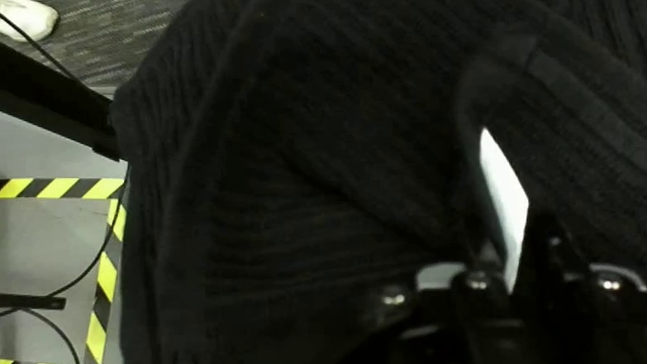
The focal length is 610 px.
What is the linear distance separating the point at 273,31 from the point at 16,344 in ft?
5.157

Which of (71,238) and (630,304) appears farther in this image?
(71,238)

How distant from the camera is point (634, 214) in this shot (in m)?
0.157

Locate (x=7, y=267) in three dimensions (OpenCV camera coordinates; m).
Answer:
(-0.753, 0.208, 1.575)

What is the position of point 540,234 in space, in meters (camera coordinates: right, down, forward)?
(0.053, 0.013, 0.143)

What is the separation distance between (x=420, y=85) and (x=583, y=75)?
0.156 ft

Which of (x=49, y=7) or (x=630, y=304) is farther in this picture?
(x=49, y=7)

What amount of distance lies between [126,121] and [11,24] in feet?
5.360

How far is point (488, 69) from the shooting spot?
0.172 m

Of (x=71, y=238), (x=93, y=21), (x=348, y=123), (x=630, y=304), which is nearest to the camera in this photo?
(x=630, y=304)

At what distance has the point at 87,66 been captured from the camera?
167.9 centimetres

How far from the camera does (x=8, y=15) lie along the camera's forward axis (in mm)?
1720

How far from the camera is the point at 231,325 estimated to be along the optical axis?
185 mm

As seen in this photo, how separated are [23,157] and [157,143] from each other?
155.2 cm

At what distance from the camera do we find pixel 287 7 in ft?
0.608

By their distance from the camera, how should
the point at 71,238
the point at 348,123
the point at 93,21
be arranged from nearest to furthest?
1. the point at 348,123
2. the point at 71,238
3. the point at 93,21

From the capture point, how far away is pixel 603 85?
0.164m

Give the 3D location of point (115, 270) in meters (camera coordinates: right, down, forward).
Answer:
(-0.474, 0.206, 1.472)

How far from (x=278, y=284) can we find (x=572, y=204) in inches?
3.51

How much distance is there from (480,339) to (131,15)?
1.698 meters

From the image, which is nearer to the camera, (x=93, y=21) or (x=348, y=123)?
(x=348, y=123)

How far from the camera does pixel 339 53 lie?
0.186 m

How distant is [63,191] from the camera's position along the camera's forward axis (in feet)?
5.095
